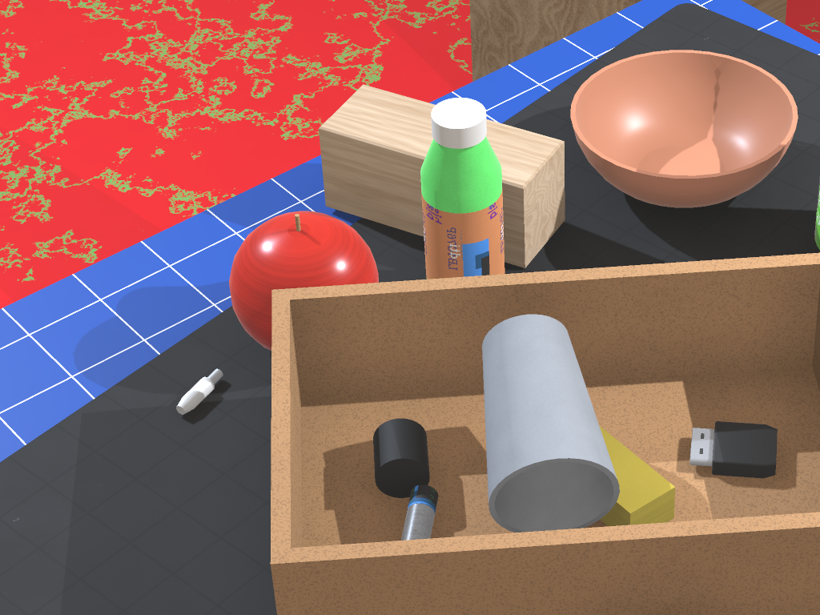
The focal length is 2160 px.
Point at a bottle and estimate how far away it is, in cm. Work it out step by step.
Location: (461, 194)
Edge pixels: (421, 189), (501, 185)
Size in the image = sqrt((501 - 421)^2 + (189 - 185)^2) = 80 px
Physical size ≈ 4.4 cm
Distance = focal length * physical size / size in the image = 2160 * 4.4 / 80 = 118.8 cm
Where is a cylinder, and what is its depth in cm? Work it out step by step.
Location: (400, 457)
Edge pixels: (399, 419), (403, 497)
Size in the image = sqrt((403 - 399)^2 + (497 - 419)^2) = 78 px
Physical size ≈ 4.1 cm
Distance = focal length * physical size / size in the image = 2160 * 4.1 / 78 = 113.5 cm
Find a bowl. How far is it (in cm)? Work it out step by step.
Location: (683, 126)
Edge pixels: (573, 128), (795, 128)
Size in the image = 795 - 573 = 222 px
Physical size ≈ 13.1 cm
Distance = focal length * physical size / size in the image = 2160 * 13.1 / 222 = 127.5 cm
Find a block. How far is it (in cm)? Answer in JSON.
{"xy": [392, 157], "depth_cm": 126.8}
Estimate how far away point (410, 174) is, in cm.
126.9
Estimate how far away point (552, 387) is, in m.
1.071
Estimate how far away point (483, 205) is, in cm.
118.8
